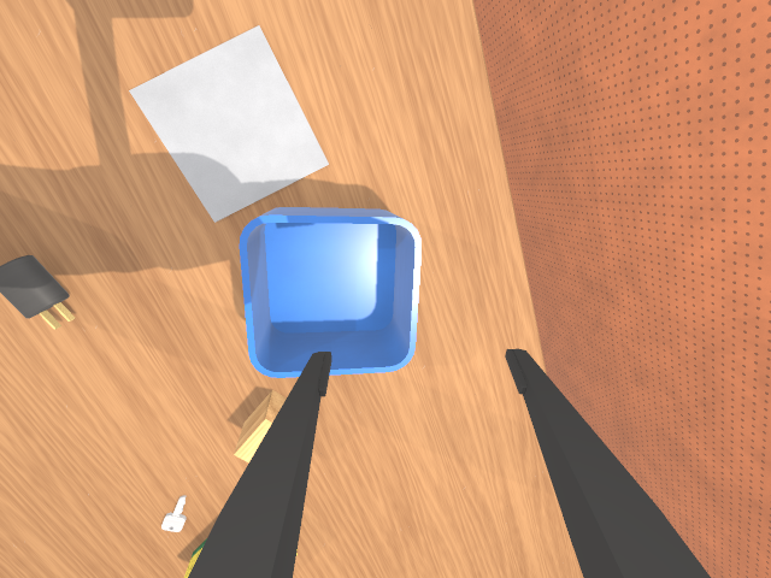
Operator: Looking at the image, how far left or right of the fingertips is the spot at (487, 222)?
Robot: Right: 79 mm.
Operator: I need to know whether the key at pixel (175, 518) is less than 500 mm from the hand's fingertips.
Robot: Yep.
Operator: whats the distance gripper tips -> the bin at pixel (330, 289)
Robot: Around 188 mm.
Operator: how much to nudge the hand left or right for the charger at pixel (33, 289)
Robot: Left: 271 mm.
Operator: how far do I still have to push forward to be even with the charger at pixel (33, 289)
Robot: Around 113 mm.
